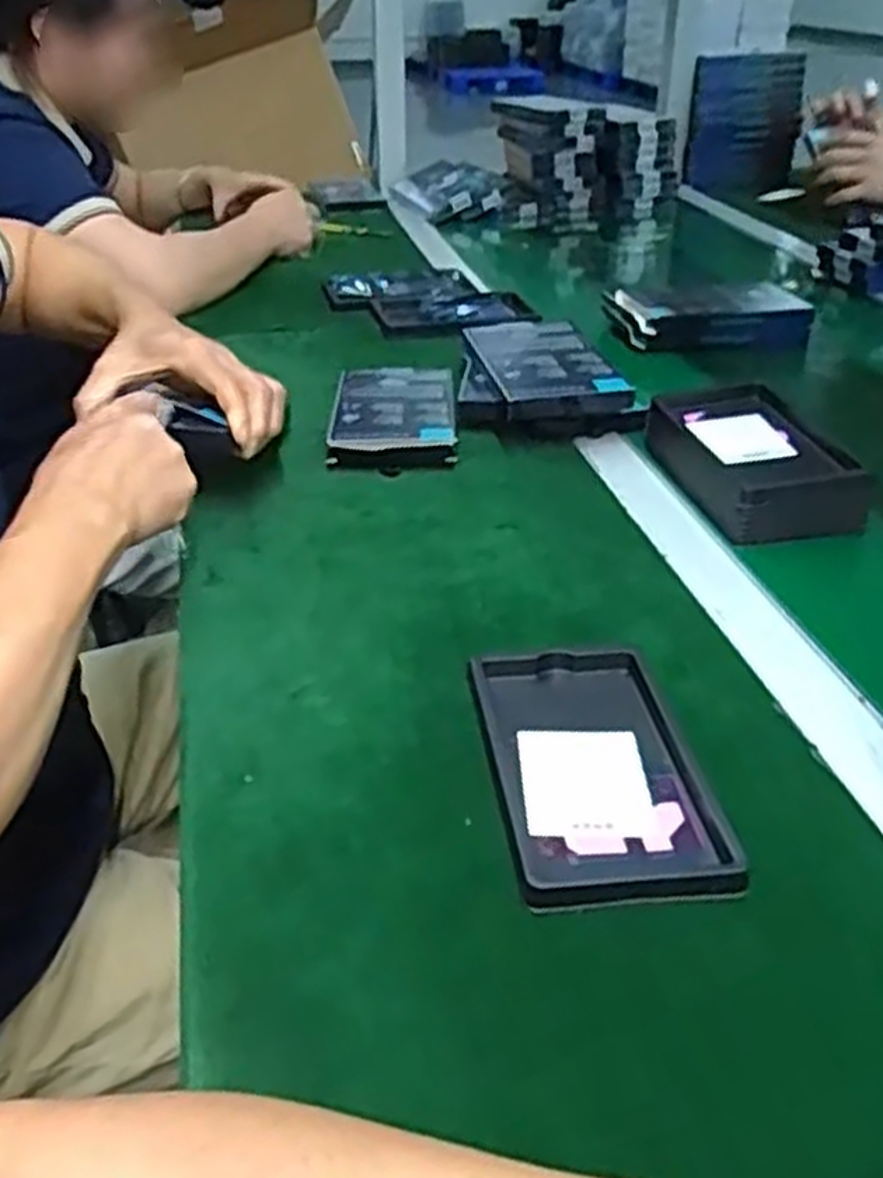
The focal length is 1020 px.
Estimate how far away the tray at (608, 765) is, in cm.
47.0
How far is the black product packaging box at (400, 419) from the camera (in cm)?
80.4
